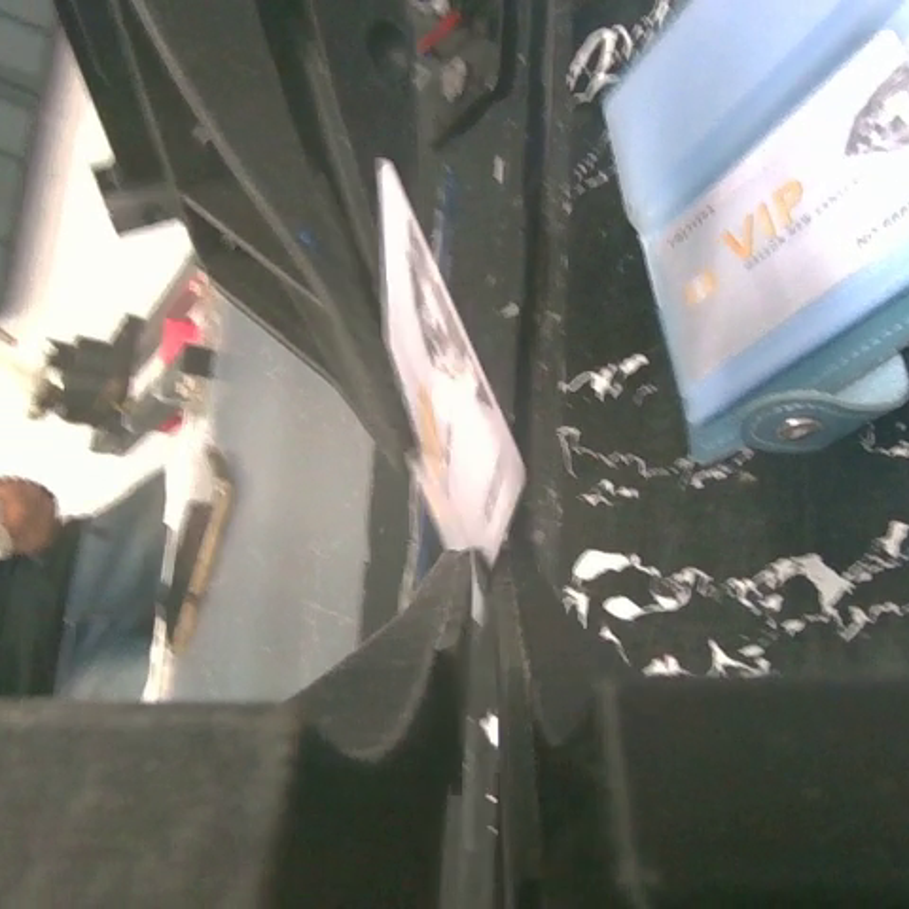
Estimate the straight-line distance from the gripper tips to the card holder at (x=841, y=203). Report lengths in mm. Format: JSON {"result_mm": 134}
